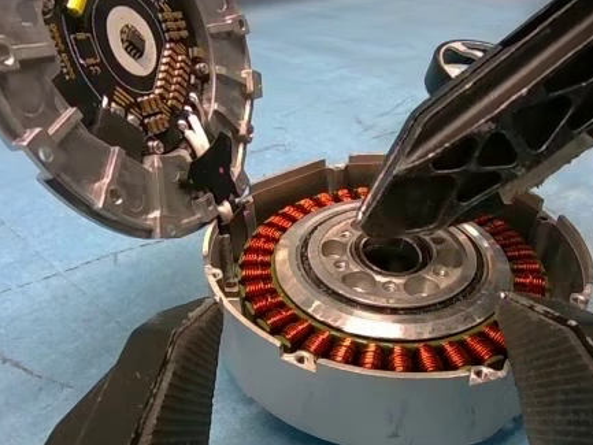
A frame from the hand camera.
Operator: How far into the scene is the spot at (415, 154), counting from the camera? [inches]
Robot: 4.4 inches
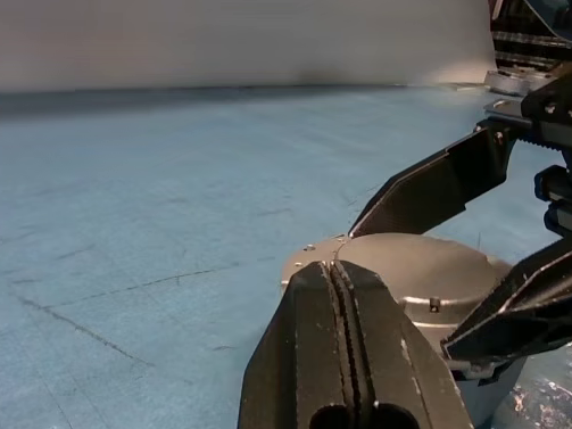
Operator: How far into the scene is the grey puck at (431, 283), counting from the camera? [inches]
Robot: 5.0 inches
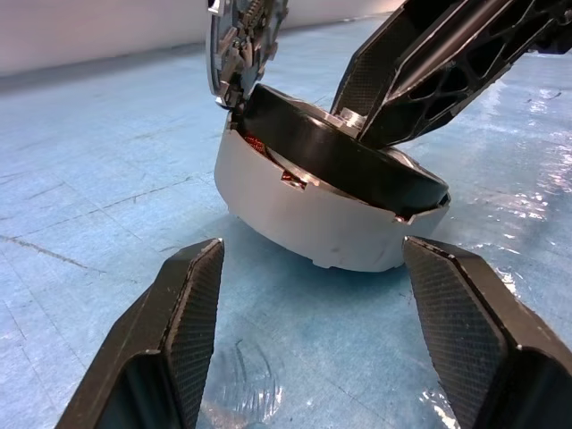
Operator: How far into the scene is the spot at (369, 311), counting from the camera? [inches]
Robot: 4.9 inches
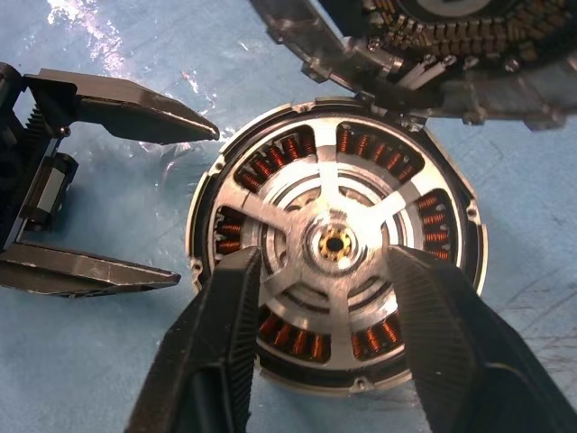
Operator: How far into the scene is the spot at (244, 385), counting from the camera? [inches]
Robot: 2.8 inches
